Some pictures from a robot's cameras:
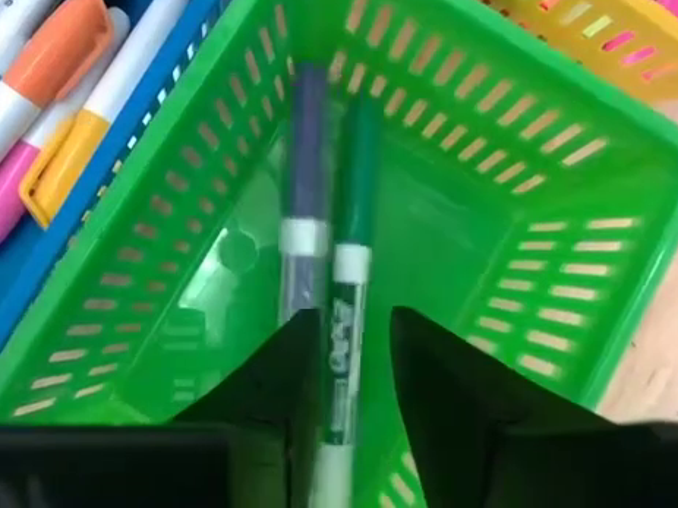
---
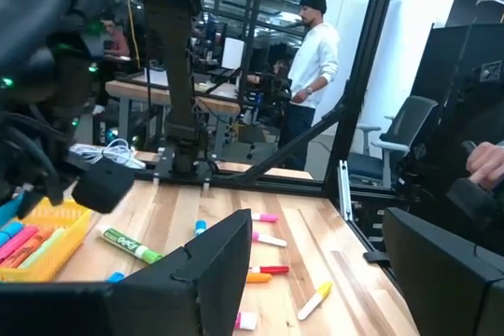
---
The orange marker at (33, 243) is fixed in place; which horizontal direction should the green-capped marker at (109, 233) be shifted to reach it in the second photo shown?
left
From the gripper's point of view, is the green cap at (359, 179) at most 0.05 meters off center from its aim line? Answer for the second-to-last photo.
yes
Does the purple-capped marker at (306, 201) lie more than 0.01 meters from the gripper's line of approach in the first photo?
yes
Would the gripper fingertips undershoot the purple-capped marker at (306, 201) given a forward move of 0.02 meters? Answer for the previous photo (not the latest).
yes
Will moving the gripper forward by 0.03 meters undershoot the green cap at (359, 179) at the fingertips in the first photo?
yes
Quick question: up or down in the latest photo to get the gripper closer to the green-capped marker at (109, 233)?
down
